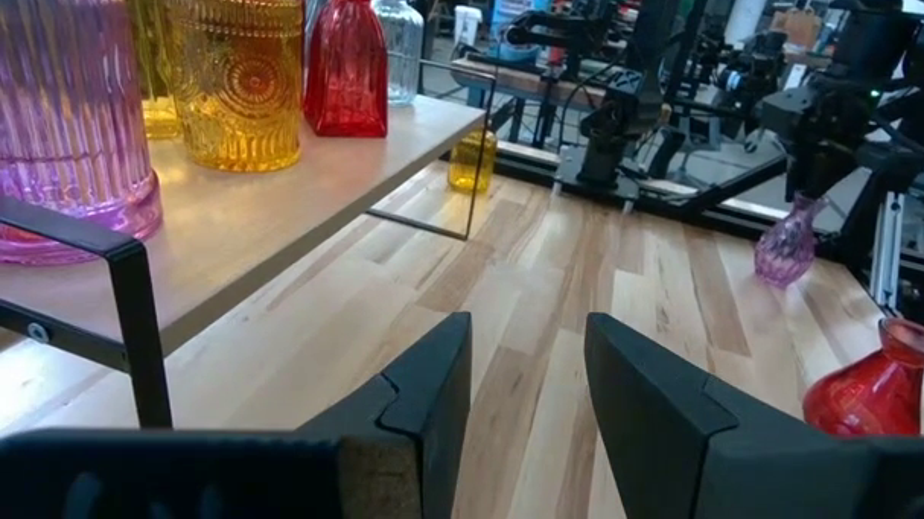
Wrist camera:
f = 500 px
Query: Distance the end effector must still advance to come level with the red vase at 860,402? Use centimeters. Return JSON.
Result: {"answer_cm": 18.9}
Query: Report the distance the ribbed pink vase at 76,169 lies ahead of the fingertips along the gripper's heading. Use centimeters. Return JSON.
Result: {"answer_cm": 7.0}
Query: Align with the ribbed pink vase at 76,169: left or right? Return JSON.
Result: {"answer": "left"}
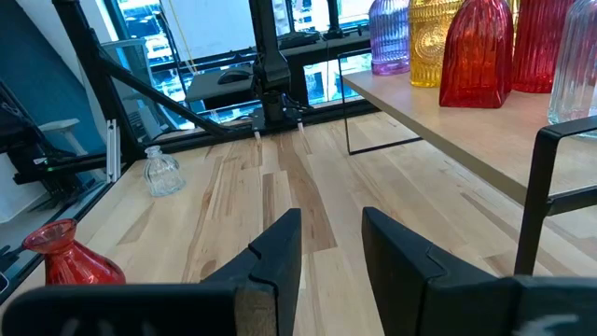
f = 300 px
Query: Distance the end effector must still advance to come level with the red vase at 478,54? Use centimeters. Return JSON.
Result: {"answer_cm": 17.2}
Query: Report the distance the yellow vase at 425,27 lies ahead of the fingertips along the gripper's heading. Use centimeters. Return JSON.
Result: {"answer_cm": 27.6}
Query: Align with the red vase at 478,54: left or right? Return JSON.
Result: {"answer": "right"}
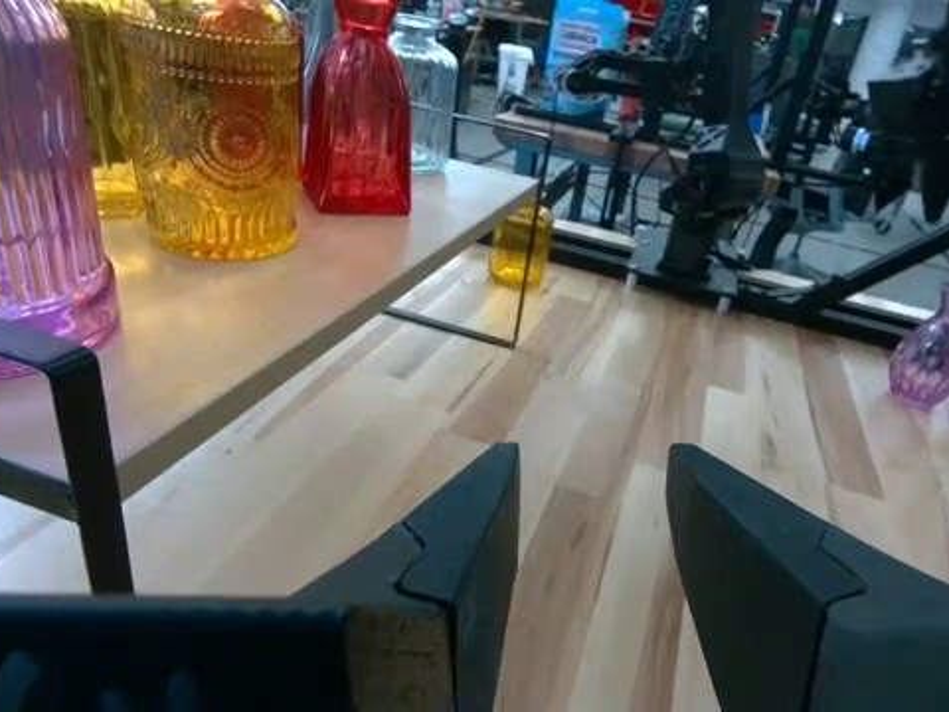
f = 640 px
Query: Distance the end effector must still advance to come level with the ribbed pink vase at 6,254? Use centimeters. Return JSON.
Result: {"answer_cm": 7.0}
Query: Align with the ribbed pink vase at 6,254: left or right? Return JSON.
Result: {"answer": "left"}
